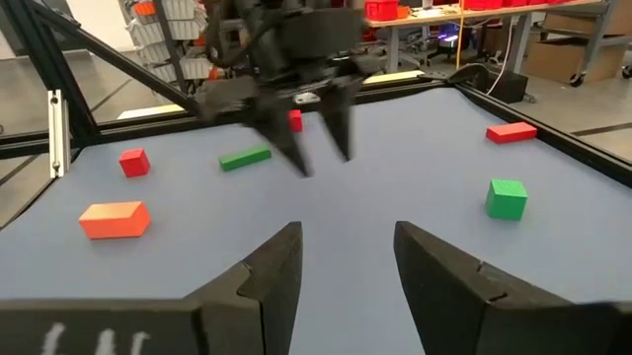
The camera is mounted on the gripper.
Input: find the forward offset of the red wedge block at 117,220 from the fingertips along the gripper's axis
Answer in millimetres.
Output: 198 millimetres.
Input: What's the spacing between the jaw tips and the green block at 506,203 (millimetres)?
Output: 272 millimetres.
Input: Left/right offset of the red wedge block at 117,220 with respect to the end effector (millimetres)?
Output: 220 millimetres to the left.
